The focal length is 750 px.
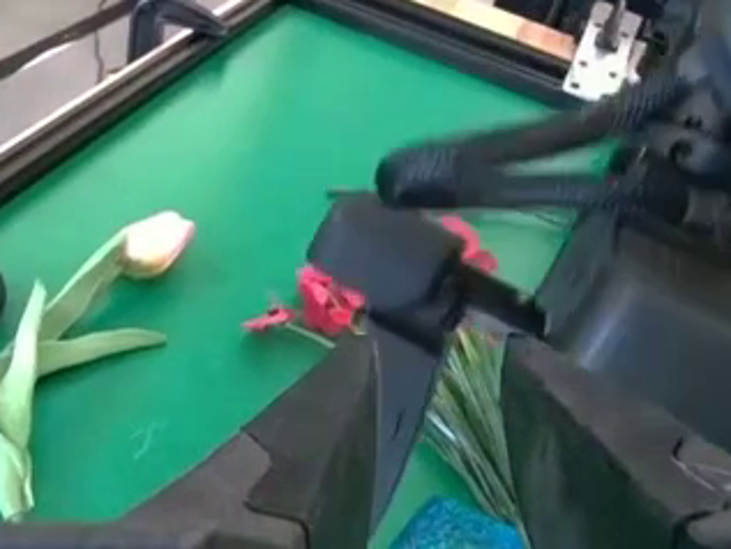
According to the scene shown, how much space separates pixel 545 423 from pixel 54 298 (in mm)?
375

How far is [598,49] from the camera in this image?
744 mm

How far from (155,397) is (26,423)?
0.211 feet

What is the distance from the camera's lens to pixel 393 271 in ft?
0.694

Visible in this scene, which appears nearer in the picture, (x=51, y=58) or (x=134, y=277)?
(x=134, y=277)

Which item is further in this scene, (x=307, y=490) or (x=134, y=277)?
(x=134, y=277)

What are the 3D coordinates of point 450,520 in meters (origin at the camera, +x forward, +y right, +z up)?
(0.297, 0.034, -0.096)

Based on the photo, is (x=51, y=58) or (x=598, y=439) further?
(x=51, y=58)

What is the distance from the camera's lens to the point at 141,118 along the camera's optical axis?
54.1cm

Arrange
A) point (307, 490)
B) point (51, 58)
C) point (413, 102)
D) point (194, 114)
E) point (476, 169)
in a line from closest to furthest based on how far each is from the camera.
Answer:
point (307, 490), point (476, 169), point (194, 114), point (413, 102), point (51, 58)

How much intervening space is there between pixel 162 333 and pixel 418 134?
0.286 meters

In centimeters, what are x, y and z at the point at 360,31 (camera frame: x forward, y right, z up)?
(70.7, -0.4, 23.4)

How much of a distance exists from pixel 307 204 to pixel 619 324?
37.4cm

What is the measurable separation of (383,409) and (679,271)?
0.099 m

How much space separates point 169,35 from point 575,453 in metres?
0.609

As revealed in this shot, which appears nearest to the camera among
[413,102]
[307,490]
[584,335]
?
[307,490]

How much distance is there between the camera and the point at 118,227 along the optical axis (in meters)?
0.457

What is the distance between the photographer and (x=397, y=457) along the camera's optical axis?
23.1 cm

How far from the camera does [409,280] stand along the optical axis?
0.211 metres

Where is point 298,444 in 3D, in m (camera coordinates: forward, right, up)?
(0.072, -0.006, -0.016)

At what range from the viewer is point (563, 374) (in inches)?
3.55

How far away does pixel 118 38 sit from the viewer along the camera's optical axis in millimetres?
2199

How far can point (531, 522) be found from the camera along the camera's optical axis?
0.303 ft
